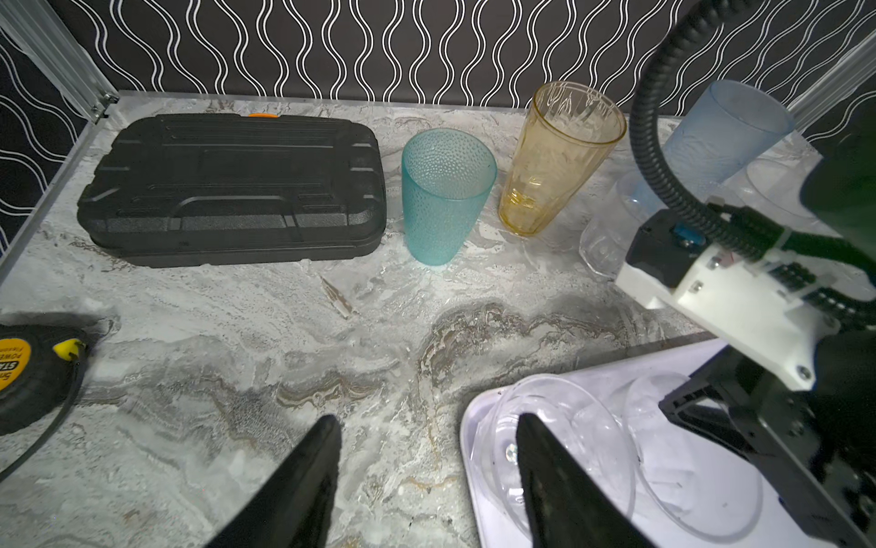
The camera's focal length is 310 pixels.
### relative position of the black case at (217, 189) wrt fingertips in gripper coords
18.6 cm to the left, 1.8 cm up and 20.2 cm forward.

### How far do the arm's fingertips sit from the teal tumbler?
About 23.3 cm.

